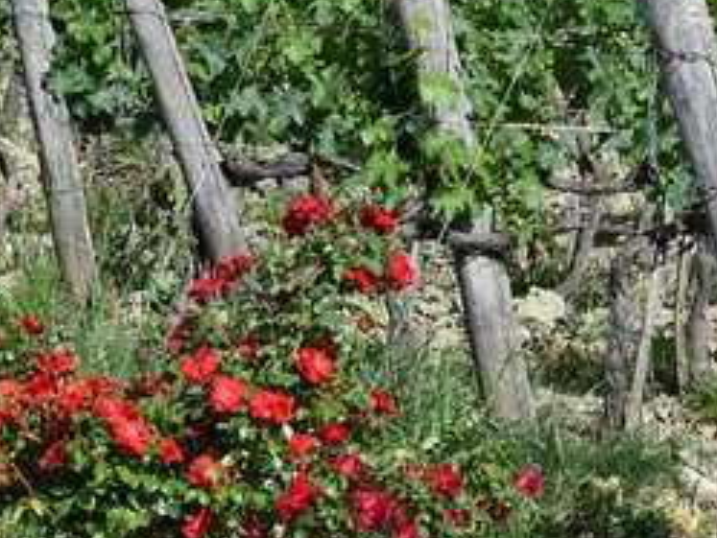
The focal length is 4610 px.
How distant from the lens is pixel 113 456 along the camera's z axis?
30.8 feet

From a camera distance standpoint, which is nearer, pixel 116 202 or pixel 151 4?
pixel 151 4

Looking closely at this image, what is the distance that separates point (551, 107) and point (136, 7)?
1581 mm

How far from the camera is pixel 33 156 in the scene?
17.3m

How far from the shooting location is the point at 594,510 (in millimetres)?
10635

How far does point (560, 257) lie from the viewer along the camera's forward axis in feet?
51.8

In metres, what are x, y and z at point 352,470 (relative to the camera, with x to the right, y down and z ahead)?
(-0.01, 0.36, 8.22)

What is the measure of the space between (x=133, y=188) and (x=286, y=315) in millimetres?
6387

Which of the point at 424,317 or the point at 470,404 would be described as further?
the point at 424,317

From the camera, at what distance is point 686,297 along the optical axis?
1438 cm

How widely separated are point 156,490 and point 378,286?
910mm

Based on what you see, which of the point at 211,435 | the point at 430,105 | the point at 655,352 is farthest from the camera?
the point at 655,352

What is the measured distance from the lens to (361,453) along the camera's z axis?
880cm

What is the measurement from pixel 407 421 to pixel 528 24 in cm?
184

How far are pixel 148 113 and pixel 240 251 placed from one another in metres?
1.24

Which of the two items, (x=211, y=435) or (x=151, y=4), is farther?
(x=151, y=4)

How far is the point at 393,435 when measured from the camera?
412 inches

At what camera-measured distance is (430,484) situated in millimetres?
8235

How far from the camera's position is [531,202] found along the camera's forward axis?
11.9 meters

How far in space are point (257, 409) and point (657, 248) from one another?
3.18 meters

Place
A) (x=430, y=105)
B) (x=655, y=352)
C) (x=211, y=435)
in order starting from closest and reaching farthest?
(x=211, y=435) < (x=430, y=105) < (x=655, y=352)

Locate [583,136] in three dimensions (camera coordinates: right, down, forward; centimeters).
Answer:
(69, -41, 1417)

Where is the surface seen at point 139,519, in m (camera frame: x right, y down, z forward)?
(-0.44, 0.51, 9.29)
